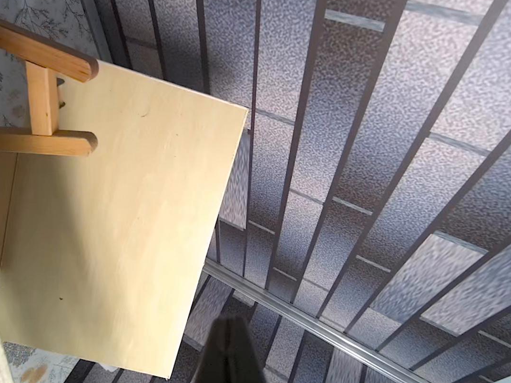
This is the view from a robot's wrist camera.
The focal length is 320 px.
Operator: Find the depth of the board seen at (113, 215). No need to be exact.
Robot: Looks like 0.48 meters.
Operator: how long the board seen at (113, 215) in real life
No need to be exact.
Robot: 0.44 meters or so.
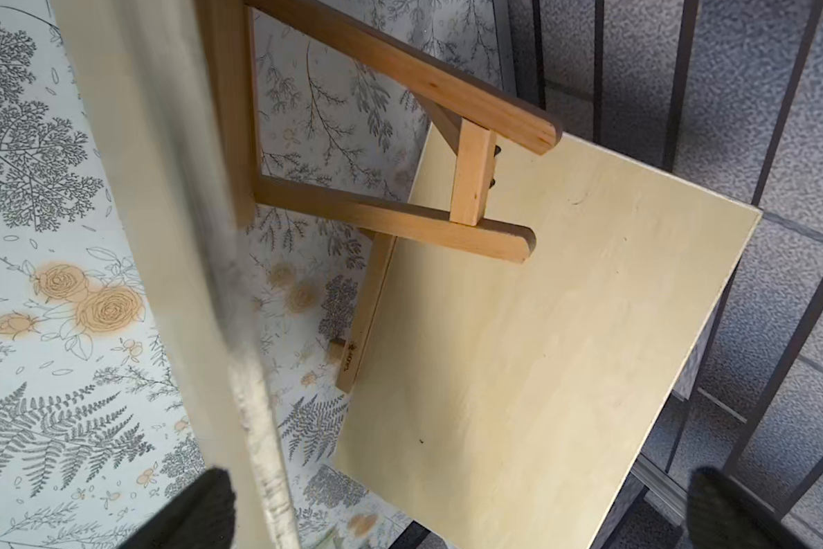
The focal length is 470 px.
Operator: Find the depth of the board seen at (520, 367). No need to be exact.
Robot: Looks like 0.47 meters.
